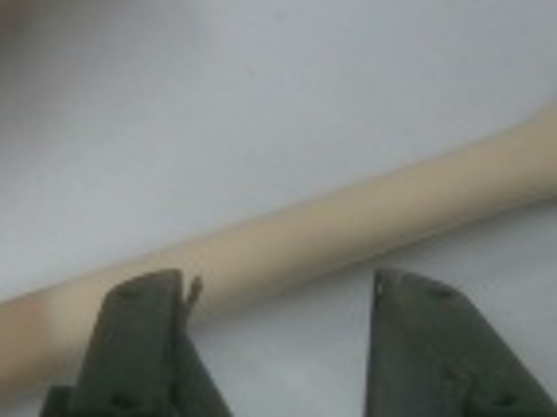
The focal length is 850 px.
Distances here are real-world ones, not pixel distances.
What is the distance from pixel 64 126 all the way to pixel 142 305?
8.3cm

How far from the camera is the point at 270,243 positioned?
0.157m

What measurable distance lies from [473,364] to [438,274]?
0.247 ft

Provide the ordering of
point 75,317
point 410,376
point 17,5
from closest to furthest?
point 410,376, point 75,317, point 17,5

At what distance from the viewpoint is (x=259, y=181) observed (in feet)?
0.551

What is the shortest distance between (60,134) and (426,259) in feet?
0.258

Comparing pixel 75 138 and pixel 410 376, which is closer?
pixel 410 376

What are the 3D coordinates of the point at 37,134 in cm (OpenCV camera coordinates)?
(-5.1, -1.5, 17.6)

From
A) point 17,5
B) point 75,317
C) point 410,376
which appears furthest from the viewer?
point 17,5

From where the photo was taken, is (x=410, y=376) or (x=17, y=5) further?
(x=17, y=5)

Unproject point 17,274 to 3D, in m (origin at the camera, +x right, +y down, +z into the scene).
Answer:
(-0.053, 0.013, 0.167)

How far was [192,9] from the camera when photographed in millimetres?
181

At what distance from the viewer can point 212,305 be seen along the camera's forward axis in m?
0.158

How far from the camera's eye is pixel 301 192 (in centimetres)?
16.6

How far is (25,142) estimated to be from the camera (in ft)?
0.577

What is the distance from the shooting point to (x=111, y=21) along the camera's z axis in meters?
0.182

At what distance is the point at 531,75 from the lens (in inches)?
6.63

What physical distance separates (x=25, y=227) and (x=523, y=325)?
0.098 meters

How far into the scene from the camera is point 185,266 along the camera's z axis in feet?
0.518

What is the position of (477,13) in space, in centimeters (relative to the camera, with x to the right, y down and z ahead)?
(3.8, -3.8, 17.3)

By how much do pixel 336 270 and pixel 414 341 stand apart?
0.070 m

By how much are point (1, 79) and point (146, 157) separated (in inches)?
1.50
